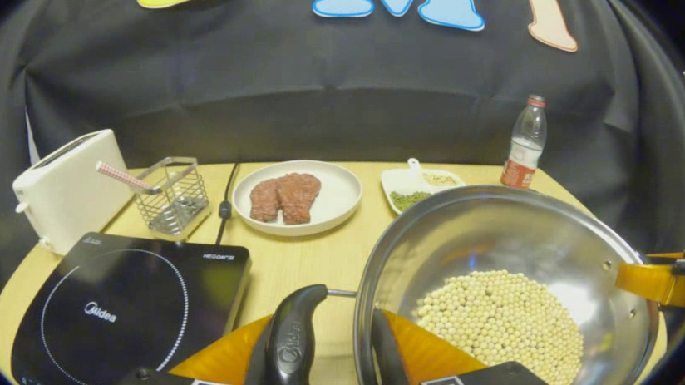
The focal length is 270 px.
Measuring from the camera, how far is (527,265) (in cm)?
21.1

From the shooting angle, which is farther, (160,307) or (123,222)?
(123,222)

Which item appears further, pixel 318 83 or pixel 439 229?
pixel 318 83

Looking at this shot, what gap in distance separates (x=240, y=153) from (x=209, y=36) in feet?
0.927

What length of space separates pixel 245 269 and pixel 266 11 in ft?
1.459

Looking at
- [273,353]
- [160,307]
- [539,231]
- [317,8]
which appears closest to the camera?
[273,353]

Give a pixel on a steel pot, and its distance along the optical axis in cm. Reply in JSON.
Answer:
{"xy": [496, 230], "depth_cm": 21.8}

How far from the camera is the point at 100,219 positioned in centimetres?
29.2

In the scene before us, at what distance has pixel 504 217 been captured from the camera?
0.215 m

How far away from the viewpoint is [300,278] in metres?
0.253

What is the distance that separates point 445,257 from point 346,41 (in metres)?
0.392

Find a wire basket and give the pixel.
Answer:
[174, 193]

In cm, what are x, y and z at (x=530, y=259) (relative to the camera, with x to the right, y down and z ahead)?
(19.1, 7.3, 21.1)

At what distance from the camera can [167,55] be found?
0.382m

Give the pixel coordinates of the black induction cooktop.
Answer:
(122, 313)

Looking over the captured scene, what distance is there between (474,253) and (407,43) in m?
0.382

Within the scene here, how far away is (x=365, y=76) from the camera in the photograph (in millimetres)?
418

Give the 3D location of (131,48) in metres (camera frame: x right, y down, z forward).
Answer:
(-0.438, -0.362, 0.351)

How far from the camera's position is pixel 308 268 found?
0.269 meters

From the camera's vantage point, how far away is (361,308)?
0.389ft

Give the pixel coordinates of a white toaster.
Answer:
[68,189]
